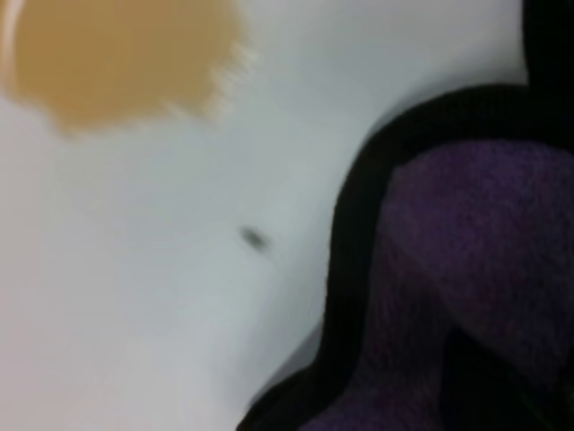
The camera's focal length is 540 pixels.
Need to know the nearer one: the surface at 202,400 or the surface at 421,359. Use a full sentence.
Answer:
Between the surface at 202,400 and the surface at 421,359, the lens is nearest to the surface at 421,359.
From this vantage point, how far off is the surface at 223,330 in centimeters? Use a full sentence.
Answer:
The surface at 223,330 appears at a camera distance of 14.1 centimetres.
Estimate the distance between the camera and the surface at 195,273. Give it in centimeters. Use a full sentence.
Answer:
The surface at 195,273 appears at a camera distance of 13.8 centimetres.
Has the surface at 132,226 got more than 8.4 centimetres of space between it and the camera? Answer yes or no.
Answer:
Yes.
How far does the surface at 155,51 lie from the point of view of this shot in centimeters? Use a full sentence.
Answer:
Judging by eye, the surface at 155,51 is 12.7 centimetres from the camera.
